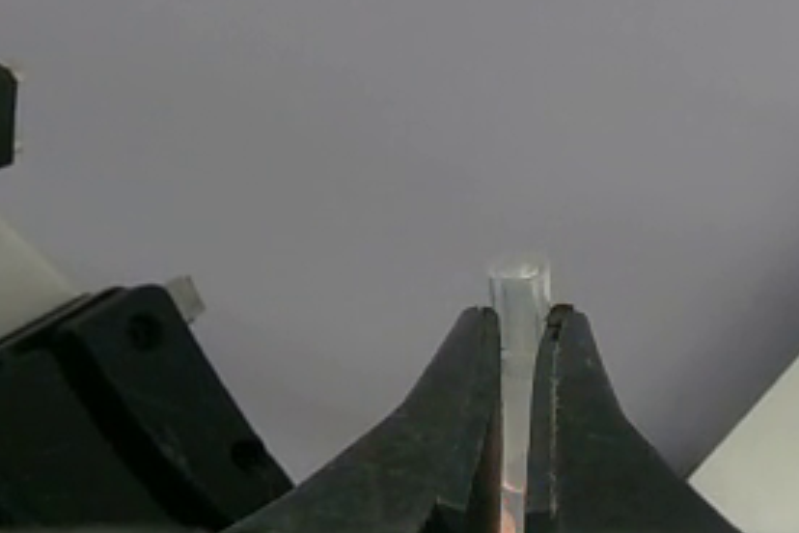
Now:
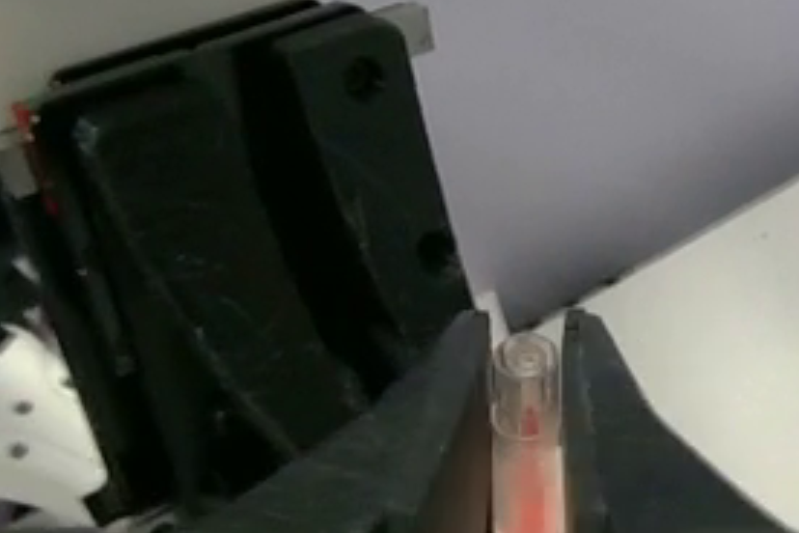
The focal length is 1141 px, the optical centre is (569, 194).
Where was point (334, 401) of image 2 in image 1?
moved
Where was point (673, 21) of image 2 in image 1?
[645, 198]
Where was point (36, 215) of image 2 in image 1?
moved
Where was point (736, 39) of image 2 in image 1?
[717, 194]
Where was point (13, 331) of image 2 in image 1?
out of view
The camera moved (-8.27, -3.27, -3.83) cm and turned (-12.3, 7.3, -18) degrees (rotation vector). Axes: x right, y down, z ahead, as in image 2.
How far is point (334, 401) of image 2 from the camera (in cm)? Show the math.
Same point in image 1: it moved, so can't triangulate
Depth by eye ≈ 18.0 cm
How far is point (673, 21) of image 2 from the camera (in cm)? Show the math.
Same point in image 1: (645, 198)
Lens distortion: small
With the camera's turn undone = (645, 198) rotated by (12.3, -7.3, 18) degrees = (535, -46)
Disparity in x = 535 - 673 = -138 px
Pixels from centre = 535 - 569 = -34 px
Depth = (focal length · move right - pixels from centre · move ahead) / disparity = (1141 · (-8.27) - (-34) · (-3.83)) / (-138) = (-9436.07 - 130.22) / (-138) = -9566.29 / (-138) = 69.3 cm
